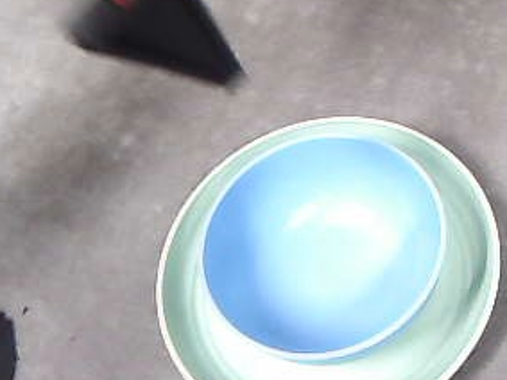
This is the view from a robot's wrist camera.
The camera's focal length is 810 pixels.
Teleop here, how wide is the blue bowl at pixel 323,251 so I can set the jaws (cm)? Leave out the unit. 13.0
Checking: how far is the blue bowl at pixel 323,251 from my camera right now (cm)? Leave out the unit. 48.9
